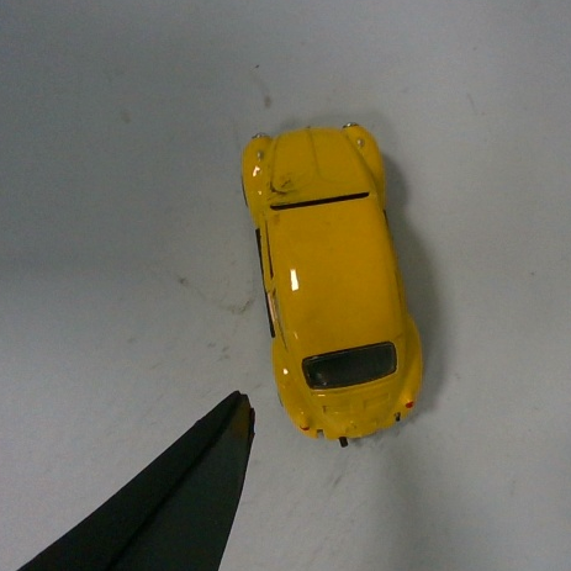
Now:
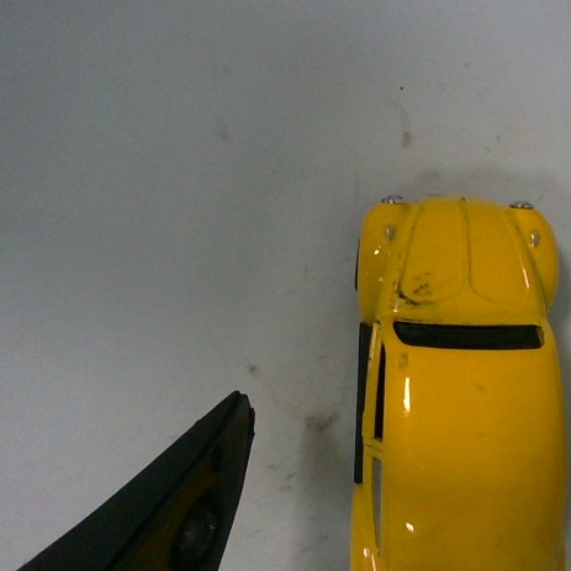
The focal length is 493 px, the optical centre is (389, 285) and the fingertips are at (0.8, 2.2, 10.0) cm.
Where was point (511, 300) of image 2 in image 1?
[348, 180]
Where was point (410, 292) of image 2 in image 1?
[279, 187]
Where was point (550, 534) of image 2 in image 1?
[394, 308]
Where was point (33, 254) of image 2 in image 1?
out of view
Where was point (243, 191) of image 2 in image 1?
[150, 158]
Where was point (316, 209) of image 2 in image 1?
[208, 160]
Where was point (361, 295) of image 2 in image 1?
[251, 209]
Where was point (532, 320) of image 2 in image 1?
[364, 189]
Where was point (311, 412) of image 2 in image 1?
[232, 302]
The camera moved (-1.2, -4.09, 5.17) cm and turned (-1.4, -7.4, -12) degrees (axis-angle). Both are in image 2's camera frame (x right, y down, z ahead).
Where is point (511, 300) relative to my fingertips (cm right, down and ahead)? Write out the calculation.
In image 1: (348, 180)
Lens distortion: small
With the camera's turn undone = (348, 180) rotated by (1.4, 7.4, 12) degrees = (435, 168)
Parallax in y = 168 - 300 = -132 px
Pixels from centre = 168 - 285 = -117 px
Depth = (focal length * move down - pixels from centre * move ahead) / parallax = (493 * (-4.09) - (-117) * 5.17) / (-132) = (-2016.37 - (-604.89)) / (-132) = -1411.48 / (-132) = 10.7 cm
Right of the camera = (x - centre x) * depth / focal length = (511 - 389) * 10.7 / 493 = 2.6 cm
Down from the camera = (y - centre y) * depth / focal length = (300 - 285) * 10.7 / 493 = 0.3 cm
From the fingertips = (right, down, depth) - fingertips = (2.6, 0.3, 10.7) - (0.8, 2.2, 10.0) = (1.8, -1.9, 0.7) cm
Would the fingertips close on that exact spot? no
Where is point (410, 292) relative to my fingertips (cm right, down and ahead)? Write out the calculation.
In image 1: (279, 187)
Lens distortion: small
With the camera's turn undone = (279, 187) rotated by (1.4, 7.4, 12) degrees = (367, 162)
Parallax in y = 162 - 292 = -130 px
Pixels from centre = 162 - 285 = -123 px
Depth = (focal length * move down - pixels from centre * move ahead) / parallax = (493 * (-4.09) - (-123) * 5.17) / (-130) = (-2016.37 - (-635.91)) / (-130) = -1380.46 / (-130) = 10.6 cm
Right of the camera = (x - centre x) * depth / focal length = (410 - 389) * 10.6 / 493 = 0.5 cm
Down from the camera = (y - centre y) * depth / focal length = (292 - 285) * 10.6 / 493 = 0.2 cm
From the fingertips = (right, down, depth) - fingertips = (0.5, 0.2, 10.6) - (0.8, 2.2, 10.0) = (-0.3, -2.0, 0.6) cm
Would the fingertips close on that exact spot? no
